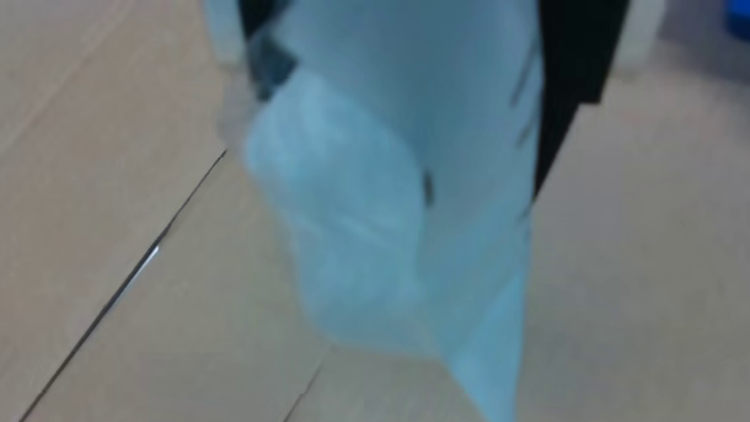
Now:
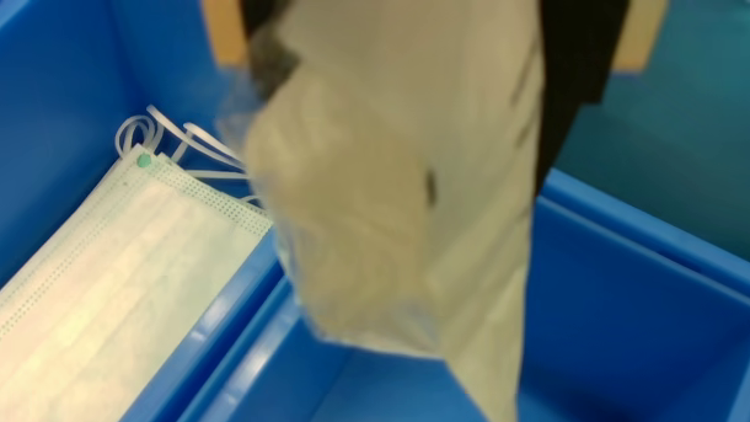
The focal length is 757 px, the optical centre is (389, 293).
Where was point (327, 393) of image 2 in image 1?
out of view
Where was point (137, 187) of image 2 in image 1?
out of view
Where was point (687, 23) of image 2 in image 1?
out of view
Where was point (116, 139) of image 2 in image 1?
out of view
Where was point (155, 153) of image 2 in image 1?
out of view
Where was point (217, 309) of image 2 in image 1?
out of view
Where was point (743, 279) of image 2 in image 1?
out of view
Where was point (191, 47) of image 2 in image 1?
out of view
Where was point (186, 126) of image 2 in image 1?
out of view
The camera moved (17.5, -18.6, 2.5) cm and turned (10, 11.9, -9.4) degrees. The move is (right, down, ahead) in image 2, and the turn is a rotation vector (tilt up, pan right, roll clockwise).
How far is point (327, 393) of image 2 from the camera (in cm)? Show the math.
Match in image 1: out of view, so can't triangulate
Estimated depth ≈ 32.9 cm
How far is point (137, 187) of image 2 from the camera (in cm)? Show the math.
Match in image 1: out of view, so can't triangulate
Estimated depth ≈ 35.8 cm
